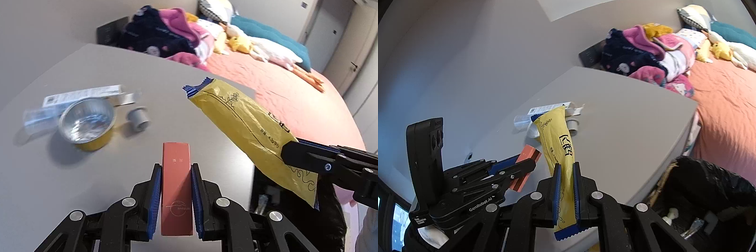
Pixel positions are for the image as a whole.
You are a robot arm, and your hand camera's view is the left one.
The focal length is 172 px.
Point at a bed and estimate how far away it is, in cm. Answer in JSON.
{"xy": [273, 88], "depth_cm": 98.0}
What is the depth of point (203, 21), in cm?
136.2
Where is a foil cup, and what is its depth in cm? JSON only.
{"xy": [87, 124], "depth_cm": 23.8}
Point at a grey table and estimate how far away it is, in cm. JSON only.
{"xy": [37, 191], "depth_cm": 15.7}
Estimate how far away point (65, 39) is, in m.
0.331
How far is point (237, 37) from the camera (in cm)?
123.5
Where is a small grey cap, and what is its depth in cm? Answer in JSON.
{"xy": [137, 119], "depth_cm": 23.3}
